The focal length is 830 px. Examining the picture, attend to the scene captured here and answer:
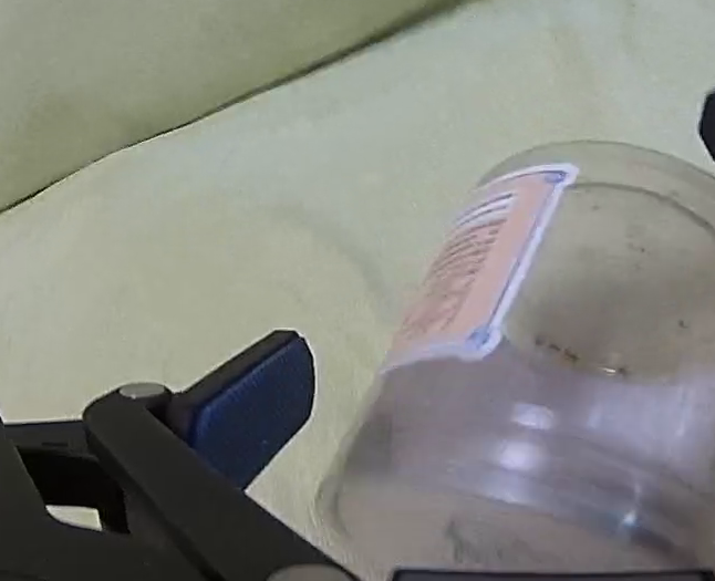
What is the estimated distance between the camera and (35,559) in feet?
0.236

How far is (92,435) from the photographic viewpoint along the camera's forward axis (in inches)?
3.90

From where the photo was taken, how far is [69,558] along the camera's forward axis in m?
0.073

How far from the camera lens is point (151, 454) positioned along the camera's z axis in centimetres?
9.5
